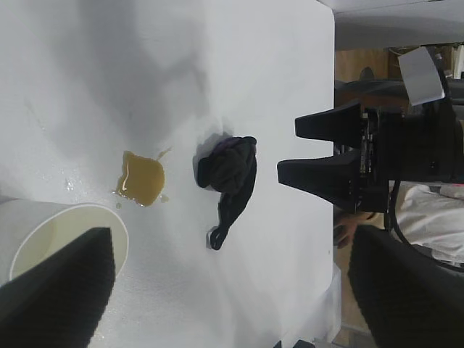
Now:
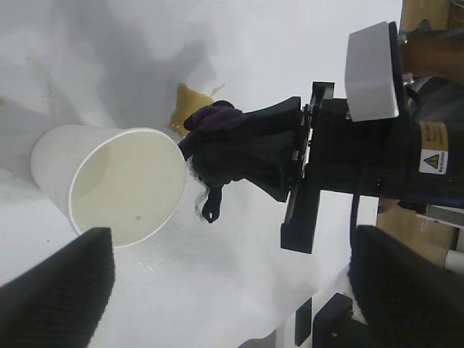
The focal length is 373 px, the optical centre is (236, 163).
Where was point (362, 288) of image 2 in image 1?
on the gripper
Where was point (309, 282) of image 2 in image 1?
[272, 330]
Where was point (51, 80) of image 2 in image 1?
out of view
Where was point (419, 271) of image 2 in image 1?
on the gripper
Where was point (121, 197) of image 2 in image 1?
hidden
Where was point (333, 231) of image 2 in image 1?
[291, 277]
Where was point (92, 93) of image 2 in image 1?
[38, 169]
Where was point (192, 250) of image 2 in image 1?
[146, 311]
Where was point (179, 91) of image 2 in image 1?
[125, 158]
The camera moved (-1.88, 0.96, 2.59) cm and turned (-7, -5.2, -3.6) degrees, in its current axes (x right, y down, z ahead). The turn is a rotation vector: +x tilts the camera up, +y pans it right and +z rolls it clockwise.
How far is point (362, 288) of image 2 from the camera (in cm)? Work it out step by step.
Same point in image 1: it moves with the camera, so can't triangulate
Depth ≈ 11.5 cm
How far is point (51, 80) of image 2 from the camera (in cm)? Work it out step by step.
Same point in image 1: out of view, so can't triangulate
Depth ≈ 23.4 cm
